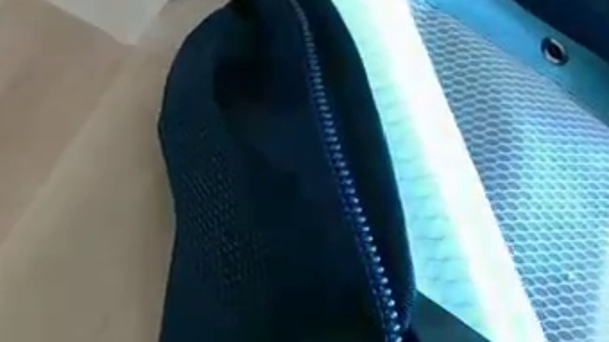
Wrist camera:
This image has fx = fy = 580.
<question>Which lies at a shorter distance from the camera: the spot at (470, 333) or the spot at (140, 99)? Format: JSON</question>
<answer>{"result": "spot at (470, 333)"}</answer>
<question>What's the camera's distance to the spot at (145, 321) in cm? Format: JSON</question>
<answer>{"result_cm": 18.1}</answer>
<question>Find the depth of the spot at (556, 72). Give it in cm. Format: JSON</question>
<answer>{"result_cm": 23.8}</answer>
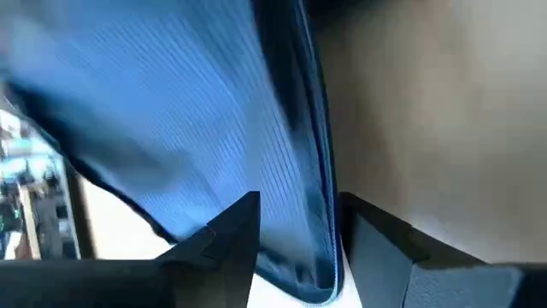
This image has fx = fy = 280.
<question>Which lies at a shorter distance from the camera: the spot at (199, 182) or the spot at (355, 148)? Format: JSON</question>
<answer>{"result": "spot at (355, 148)"}</answer>
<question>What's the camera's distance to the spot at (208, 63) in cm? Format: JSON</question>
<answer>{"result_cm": 14.1}</answer>
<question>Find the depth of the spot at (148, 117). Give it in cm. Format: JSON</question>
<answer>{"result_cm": 18.4}</answer>
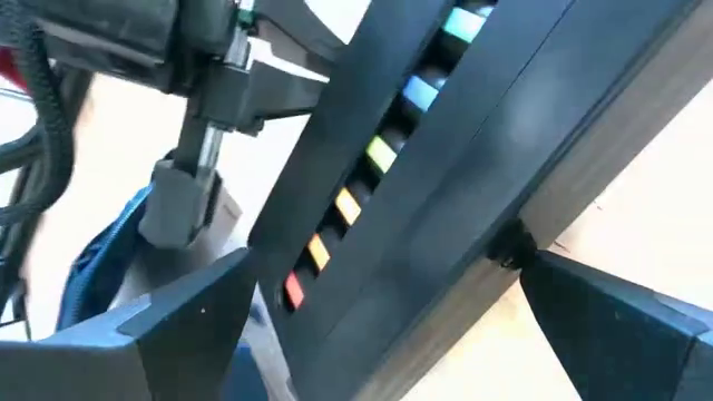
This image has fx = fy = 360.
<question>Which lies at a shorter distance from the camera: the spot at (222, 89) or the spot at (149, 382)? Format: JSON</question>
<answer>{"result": "spot at (149, 382)"}</answer>
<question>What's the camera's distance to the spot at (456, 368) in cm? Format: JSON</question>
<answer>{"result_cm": 15.5}</answer>
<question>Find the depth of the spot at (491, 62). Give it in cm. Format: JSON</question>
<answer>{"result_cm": 8.1}</answer>
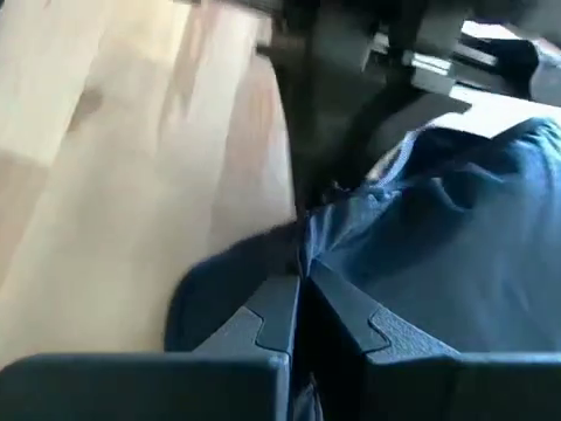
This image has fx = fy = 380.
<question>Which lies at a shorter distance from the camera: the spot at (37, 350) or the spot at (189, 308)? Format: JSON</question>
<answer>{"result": "spot at (37, 350)"}</answer>
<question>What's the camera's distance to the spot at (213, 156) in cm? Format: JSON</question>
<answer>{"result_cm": 23.5}</answer>
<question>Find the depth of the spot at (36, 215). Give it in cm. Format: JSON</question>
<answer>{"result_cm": 17.4}</answer>
